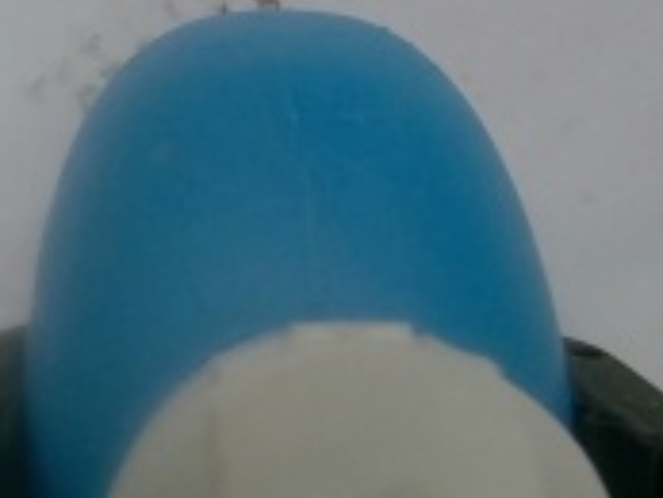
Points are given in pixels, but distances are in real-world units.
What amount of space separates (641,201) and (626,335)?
3.8cm

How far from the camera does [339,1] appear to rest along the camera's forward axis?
24.2 cm

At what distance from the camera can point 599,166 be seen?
0.831 ft

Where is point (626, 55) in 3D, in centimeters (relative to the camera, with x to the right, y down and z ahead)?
(8.1, -5.3, 25.6)

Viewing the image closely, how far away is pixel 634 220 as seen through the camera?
0.254 metres

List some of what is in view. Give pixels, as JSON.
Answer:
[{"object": "blue bottle", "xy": [285, 231]}]

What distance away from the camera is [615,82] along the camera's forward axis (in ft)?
0.836

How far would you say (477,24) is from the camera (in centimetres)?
24.9

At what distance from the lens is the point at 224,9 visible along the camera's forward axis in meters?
0.237

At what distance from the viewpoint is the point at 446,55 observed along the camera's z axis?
0.810 feet

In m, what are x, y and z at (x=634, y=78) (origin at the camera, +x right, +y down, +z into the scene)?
(0.083, -0.047, 0.256)

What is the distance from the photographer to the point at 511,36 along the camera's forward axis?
0.250 meters
